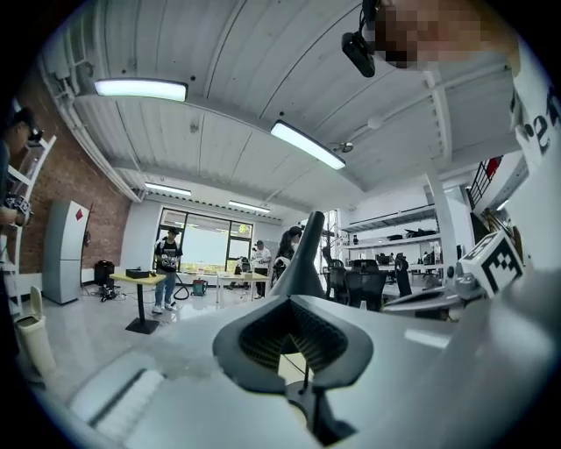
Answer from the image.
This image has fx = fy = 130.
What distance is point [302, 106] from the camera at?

about 115.5 cm

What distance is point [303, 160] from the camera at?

about 205.4 cm

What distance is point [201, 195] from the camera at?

about 341.2 cm

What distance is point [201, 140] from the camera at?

about 159.6 cm

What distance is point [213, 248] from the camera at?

about 405.5 cm

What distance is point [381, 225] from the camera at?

about 214.0 cm

